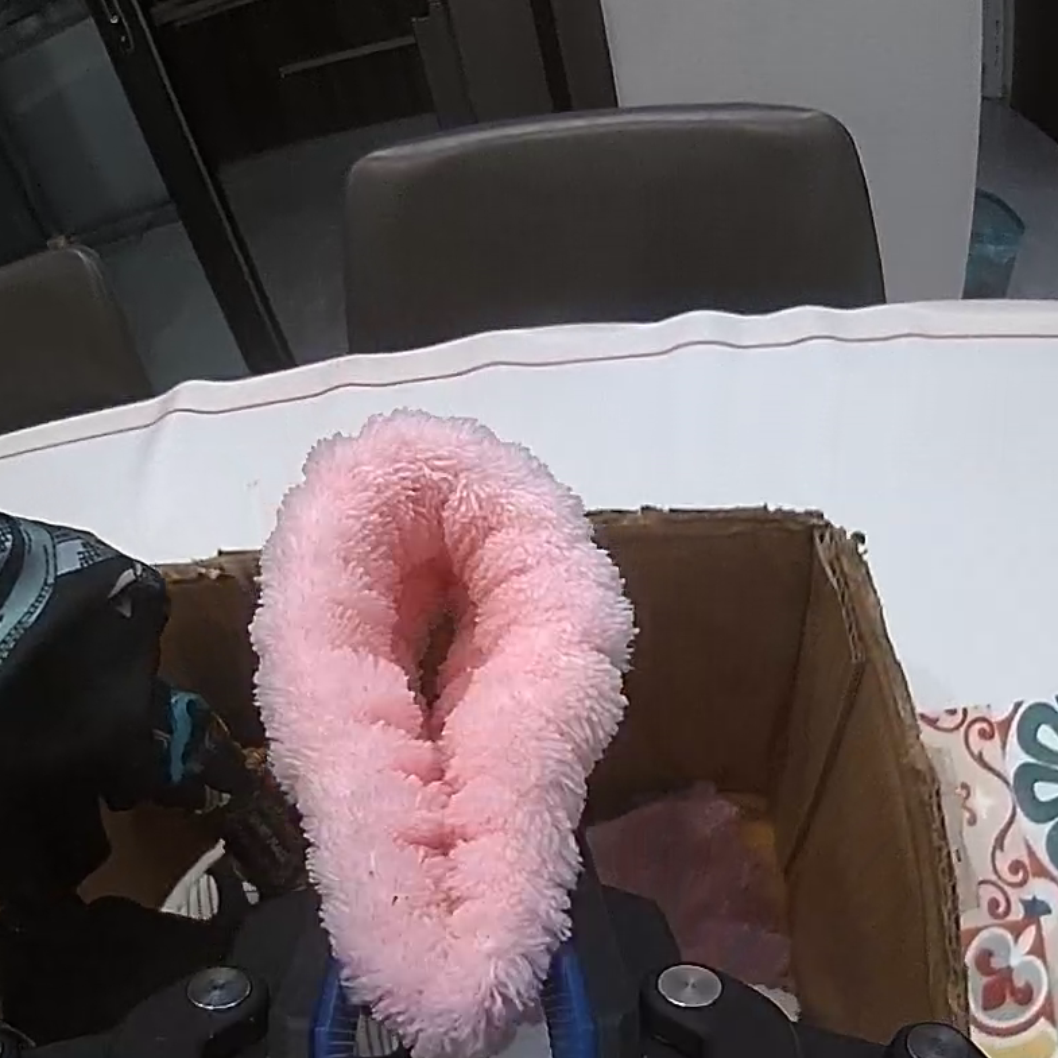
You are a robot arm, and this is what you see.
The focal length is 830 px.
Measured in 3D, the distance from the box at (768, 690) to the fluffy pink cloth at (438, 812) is 17 cm.
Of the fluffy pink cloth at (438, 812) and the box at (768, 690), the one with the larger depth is the box.
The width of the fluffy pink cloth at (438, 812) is 4 cm.
